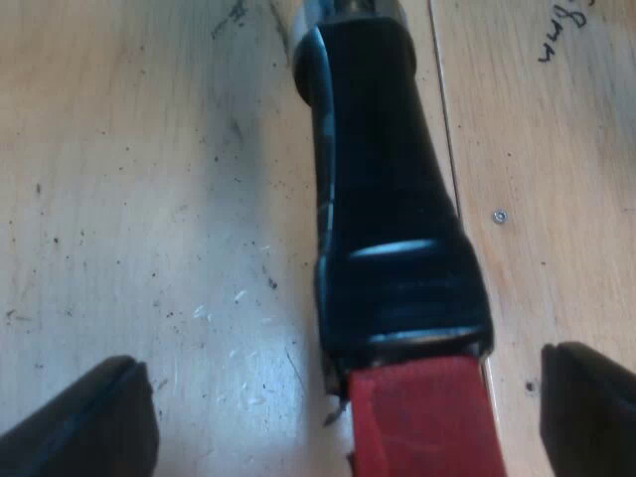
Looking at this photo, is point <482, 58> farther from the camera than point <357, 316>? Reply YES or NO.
YES
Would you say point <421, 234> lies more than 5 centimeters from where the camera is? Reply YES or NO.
YES
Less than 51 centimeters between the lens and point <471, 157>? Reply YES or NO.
YES
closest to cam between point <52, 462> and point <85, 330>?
point <52, 462>
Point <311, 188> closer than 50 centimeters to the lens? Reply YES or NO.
YES
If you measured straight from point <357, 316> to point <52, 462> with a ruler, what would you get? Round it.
5 centimeters
